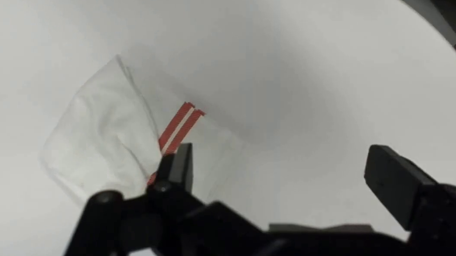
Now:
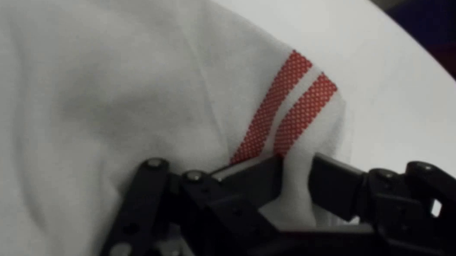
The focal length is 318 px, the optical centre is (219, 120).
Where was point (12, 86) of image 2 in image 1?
[192, 46]
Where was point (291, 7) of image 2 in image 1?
out of view
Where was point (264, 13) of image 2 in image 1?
out of view
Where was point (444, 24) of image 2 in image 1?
out of view
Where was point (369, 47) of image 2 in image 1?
out of view
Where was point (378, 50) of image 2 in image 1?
out of view
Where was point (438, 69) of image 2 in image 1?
out of view
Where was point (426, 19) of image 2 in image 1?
out of view
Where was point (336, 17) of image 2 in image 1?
out of view
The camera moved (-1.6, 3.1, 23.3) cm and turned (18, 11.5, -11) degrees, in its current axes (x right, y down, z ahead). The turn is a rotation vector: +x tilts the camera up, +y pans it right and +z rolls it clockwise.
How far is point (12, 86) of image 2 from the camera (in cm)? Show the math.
Same point in image 1: (192, 46)
Lens distortion: small
Corrected for the turn = (192, 46) rotated by (-18, -11.5, 11) degrees = (132, 136)
Disparity in x = 132 - 12 = 120 px
Pixels from centre = 132 - 219 = -87 px
Depth = (focal length · move right - pixels from centre · move ahead) / disparity = (318 · (-1.6) - (-87) · 23.3) / 120 = (-508.8 - (-2027.1)) / 120 = 1518.3 / 120 = 12.7 cm
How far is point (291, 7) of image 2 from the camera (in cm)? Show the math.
Same point in image 1: out of view, so can't triangulate
Depth by eye ≈ 16.9 cm
